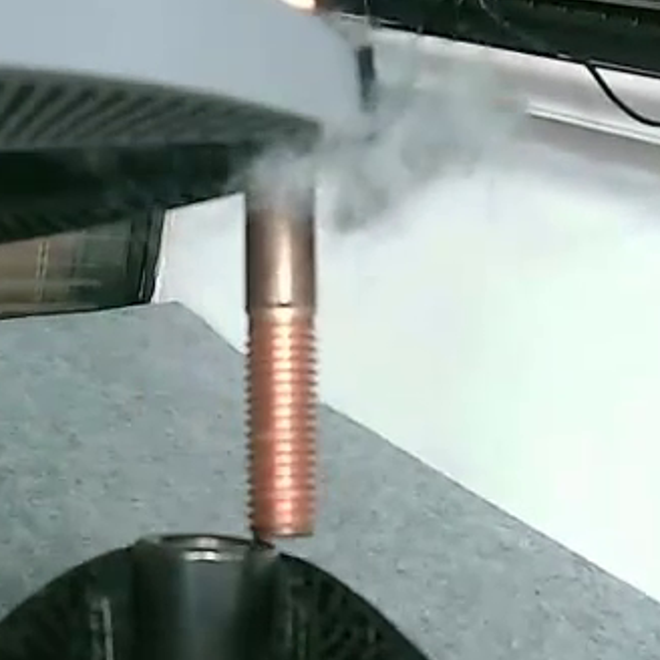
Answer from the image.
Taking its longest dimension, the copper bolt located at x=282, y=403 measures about 48 mm.
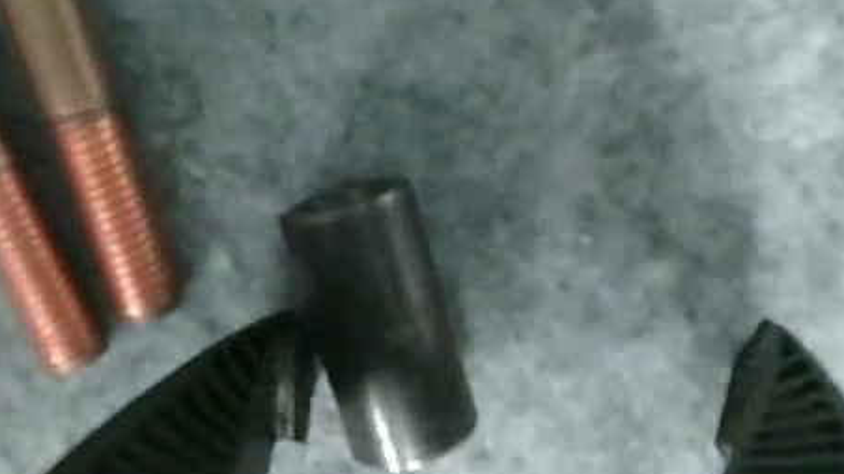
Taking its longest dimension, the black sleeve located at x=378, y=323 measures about 38 mm.
